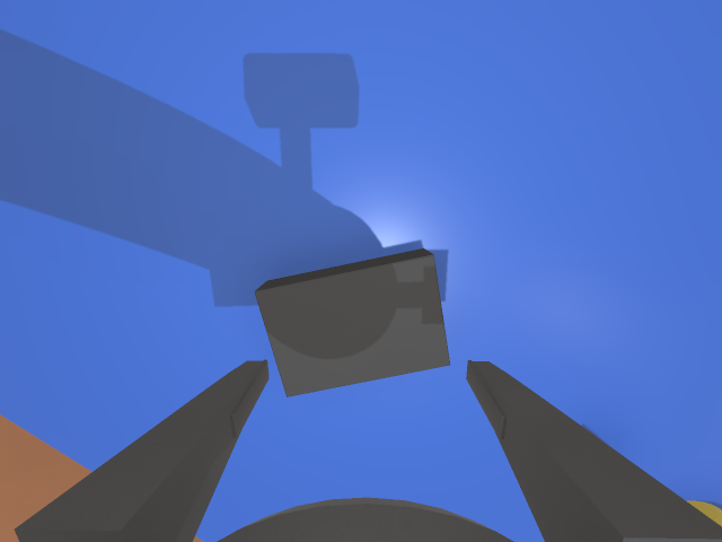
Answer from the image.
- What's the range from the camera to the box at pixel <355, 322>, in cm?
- 16.9 centimeters
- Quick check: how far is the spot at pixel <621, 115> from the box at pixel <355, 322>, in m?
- 0.202 meters
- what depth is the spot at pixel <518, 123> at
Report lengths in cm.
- 17.0 centimeters
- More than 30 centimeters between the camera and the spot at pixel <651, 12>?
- No
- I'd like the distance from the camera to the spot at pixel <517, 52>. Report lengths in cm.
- 16.2 centimeters
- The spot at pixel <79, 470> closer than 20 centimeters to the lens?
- No
